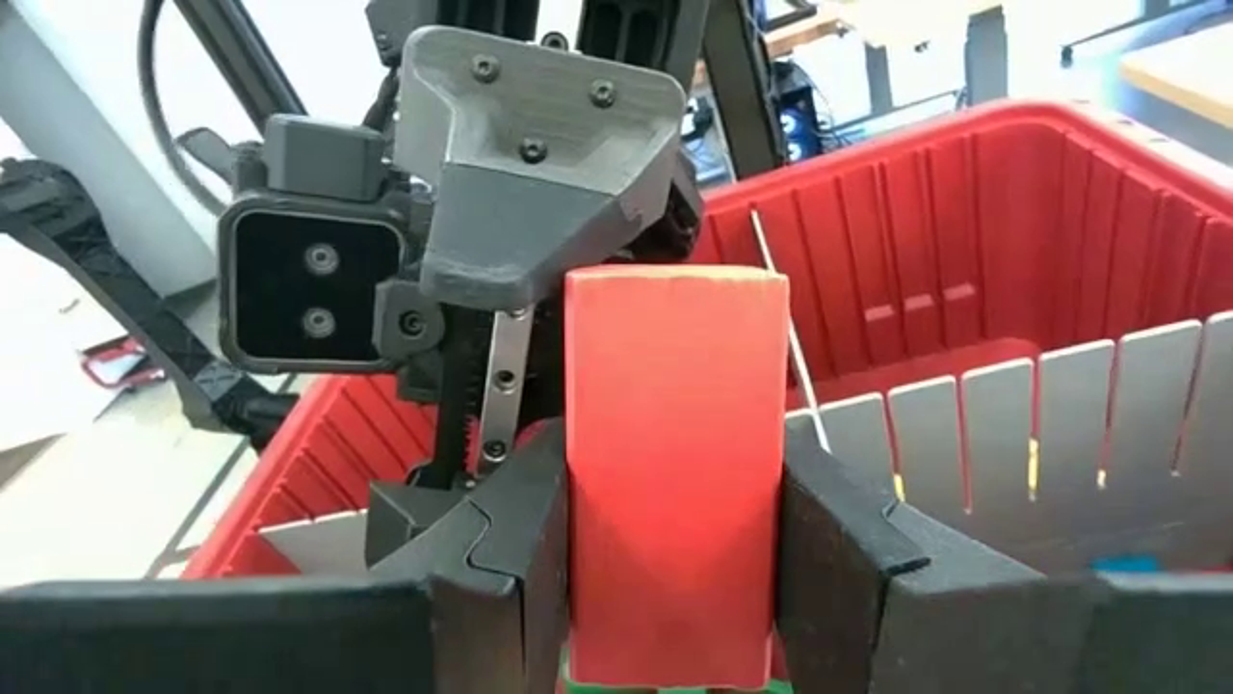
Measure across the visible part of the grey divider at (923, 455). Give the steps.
Actual size ≈ 2.8 cm
Opposite edges: (899, 458), (959, 452)
Size in the image = √((959 - 899)² + (458 - 452)²) = 60 px
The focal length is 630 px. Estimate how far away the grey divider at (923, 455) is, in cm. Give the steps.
Depth = focal length · actual size / size in the image = 630 · 2.8 / 60 = 29.4 cm
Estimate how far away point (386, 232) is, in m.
0.175
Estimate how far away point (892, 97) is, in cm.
285.5
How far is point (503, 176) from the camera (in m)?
0.113
